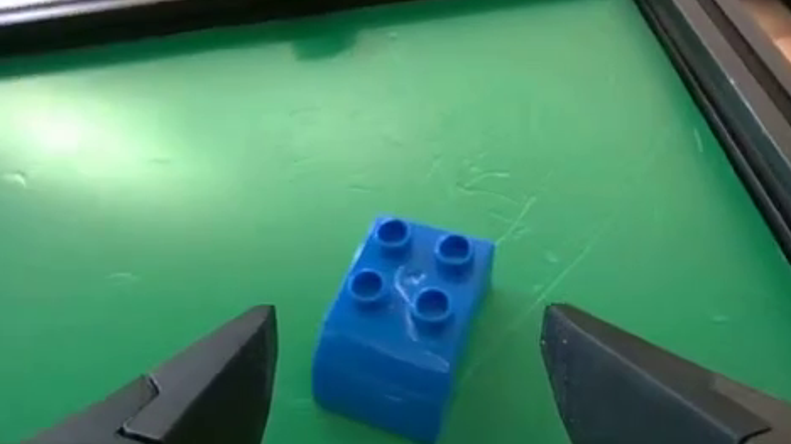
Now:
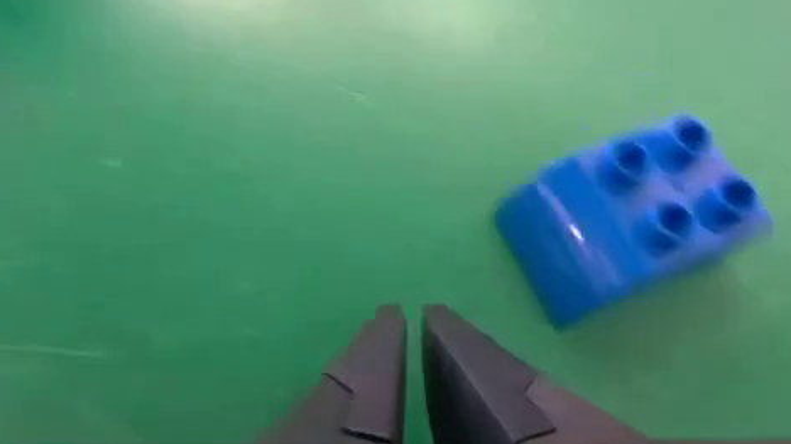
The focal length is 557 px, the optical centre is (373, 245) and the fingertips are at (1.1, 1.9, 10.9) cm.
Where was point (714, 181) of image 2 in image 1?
[434, 247]
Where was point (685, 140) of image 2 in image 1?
[389, 239]
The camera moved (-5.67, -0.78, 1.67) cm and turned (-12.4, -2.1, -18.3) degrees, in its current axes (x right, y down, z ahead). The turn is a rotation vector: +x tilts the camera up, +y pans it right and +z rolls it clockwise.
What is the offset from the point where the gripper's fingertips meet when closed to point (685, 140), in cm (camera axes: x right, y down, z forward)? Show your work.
Match in image 1: (389, 239)
Lens distortion: small
Without the rotation = (389, 239) rotated by (12.4, 2.1, 18.3) degrees = (430, 127)
Disparity in x = 430 − 685 = -255 px
Pixels from centre = 430 − 373 = 57 px
Depth = (focal length × move right − pixels from centre × move ahead) / disparity = (557 × (-5.67) − 57 × 1.67) / (-255) = (-3158.19 − 95.19) / (-255) = -3253.38 / (-255) = 12.8 cm
Right of the camera = (x − centre x) × depth / focal length = (685 − 373) × 12.8 / 557 = 7.2 cm
Down from the camera = (y − centre y) × depth / focal length = (140 − 245) × 12.8 / 557 = -2.4 cm
From the fingertips = (right, down, depth) − fingertips = (7.2, -2.4, 12.8) − (1.1, 1.9, 10.9) = (6.1, -4.3, 1.9) cm
If I closed now, would that point be between the fingertips? no
